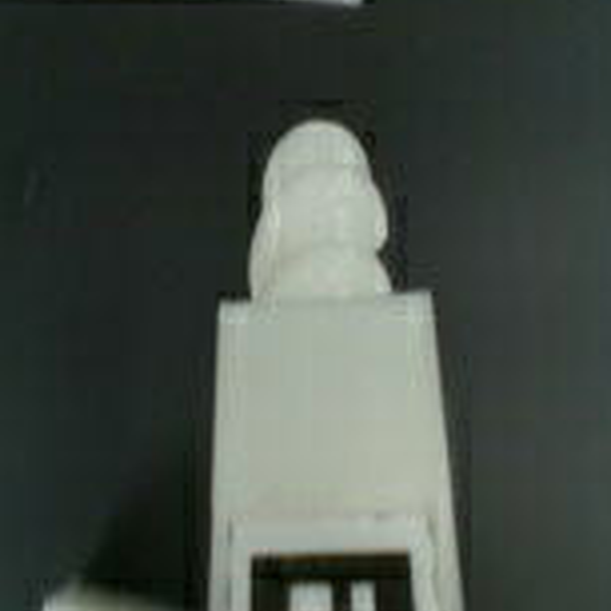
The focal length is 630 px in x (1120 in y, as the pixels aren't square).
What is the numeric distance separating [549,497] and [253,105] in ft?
0.383

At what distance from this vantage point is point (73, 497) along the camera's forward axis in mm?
186

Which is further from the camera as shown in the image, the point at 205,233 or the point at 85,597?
the point at 205,233

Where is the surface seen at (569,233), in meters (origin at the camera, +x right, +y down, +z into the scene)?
(0.085, -0.013, 0.209)

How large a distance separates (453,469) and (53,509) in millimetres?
122

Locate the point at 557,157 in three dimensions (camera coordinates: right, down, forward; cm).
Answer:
(8.2, -2.7, 21.1)

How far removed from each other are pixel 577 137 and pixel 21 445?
0.603 feet

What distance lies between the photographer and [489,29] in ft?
0.694

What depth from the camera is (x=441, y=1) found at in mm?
211

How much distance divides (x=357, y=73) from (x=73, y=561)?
4.80 inches

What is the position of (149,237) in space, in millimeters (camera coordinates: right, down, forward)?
(-48, -12, 194)

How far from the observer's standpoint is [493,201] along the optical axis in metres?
0.207

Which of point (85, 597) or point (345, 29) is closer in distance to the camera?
point (85, 597)

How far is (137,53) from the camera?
7.78 inches

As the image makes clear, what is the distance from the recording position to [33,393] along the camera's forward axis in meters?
0.187

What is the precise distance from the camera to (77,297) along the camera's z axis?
19.0 cm

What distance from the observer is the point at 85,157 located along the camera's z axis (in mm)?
193

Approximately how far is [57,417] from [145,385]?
2.6 centimetres

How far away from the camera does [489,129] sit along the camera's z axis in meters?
0.209
